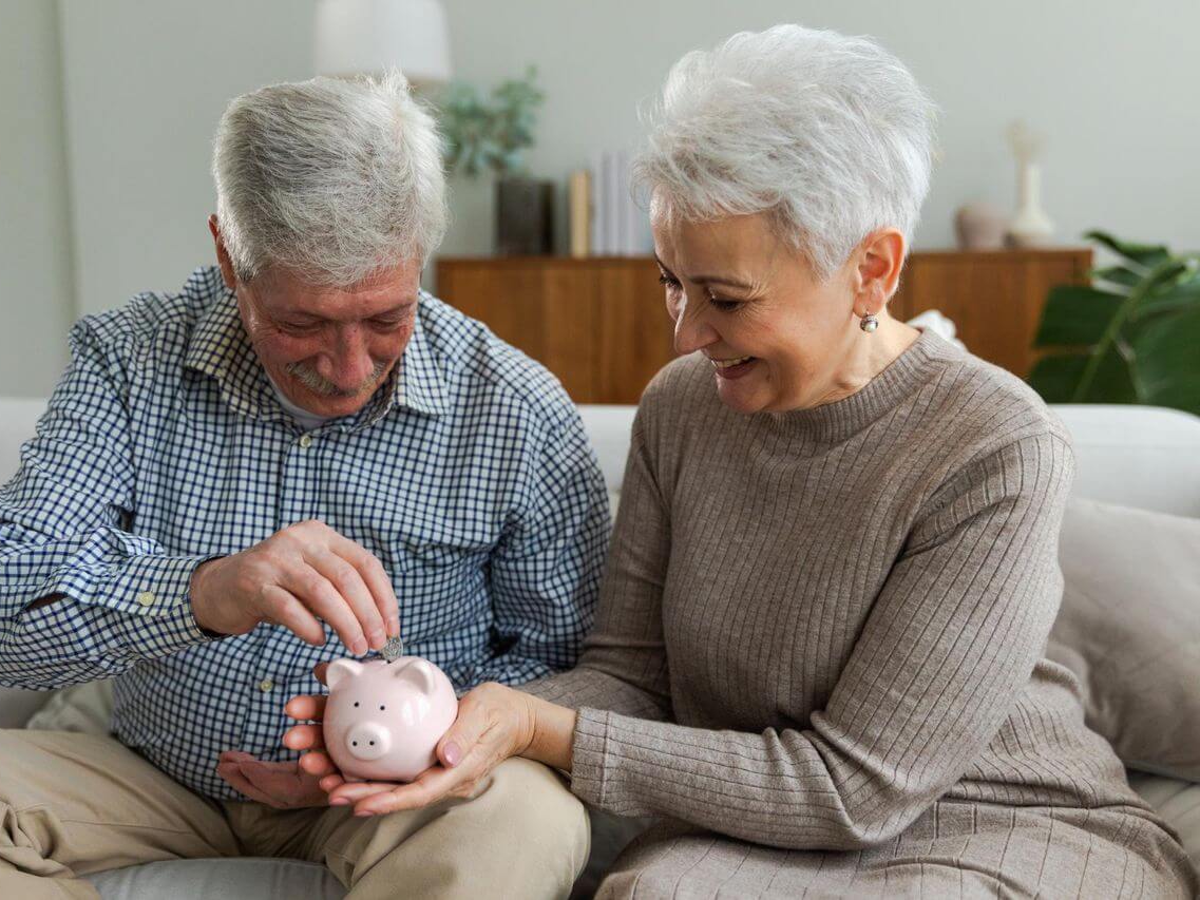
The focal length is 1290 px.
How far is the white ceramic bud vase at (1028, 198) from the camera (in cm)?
397.7
